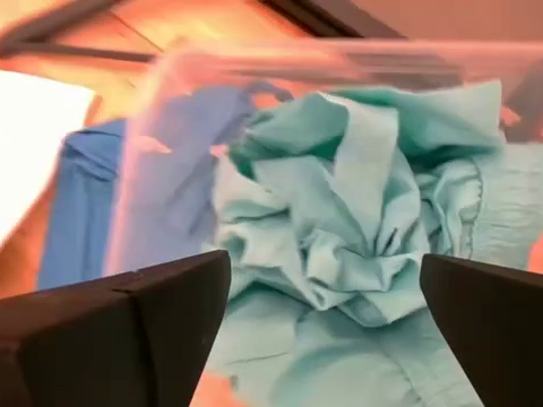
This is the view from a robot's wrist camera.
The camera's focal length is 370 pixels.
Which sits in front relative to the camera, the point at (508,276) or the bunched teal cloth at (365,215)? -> Looks like the point at (508,276).
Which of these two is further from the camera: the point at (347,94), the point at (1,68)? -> The point at (1,68) sits farther back.
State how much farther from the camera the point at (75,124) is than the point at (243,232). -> 15.4 cm behind.
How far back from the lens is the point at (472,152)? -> 19.4 cm or so.
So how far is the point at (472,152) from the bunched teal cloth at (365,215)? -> They're about 7.1 cm apart.
